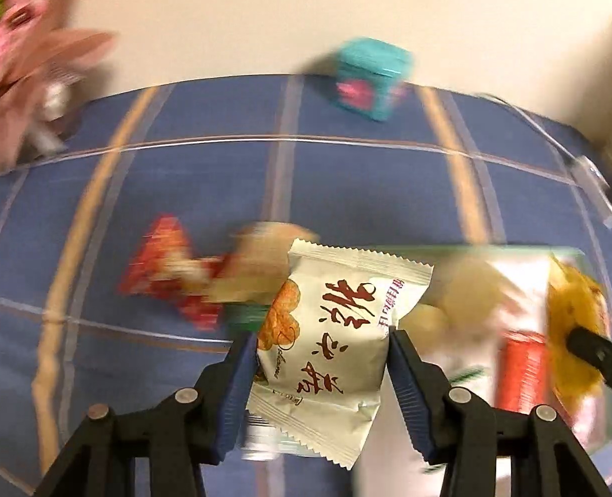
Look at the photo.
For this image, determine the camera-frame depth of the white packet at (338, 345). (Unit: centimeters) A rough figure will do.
11 centimeters.
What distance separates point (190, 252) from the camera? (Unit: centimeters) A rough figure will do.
27 centimeters.
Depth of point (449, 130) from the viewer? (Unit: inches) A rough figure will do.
14 inches.
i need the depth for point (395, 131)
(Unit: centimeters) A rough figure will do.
35 centimeters.
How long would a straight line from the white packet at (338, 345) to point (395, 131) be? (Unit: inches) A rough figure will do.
13 inches.
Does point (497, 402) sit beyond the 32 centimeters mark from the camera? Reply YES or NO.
NO.
